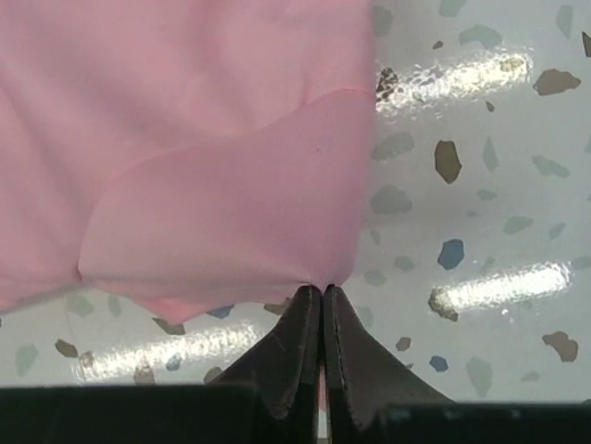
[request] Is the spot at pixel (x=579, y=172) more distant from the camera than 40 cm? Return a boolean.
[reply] False
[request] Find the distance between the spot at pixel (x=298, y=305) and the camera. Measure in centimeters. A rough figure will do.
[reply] Looks like 12 cm.
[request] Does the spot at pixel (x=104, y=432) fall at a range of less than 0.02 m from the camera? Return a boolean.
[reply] False
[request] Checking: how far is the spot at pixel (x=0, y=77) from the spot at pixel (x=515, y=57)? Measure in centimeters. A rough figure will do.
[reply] Around 24 cm.
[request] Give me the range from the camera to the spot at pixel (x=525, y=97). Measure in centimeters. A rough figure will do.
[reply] Roughly 24 cm.
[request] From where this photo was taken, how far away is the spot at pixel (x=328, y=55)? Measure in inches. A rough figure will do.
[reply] Its depth is about 9 in.
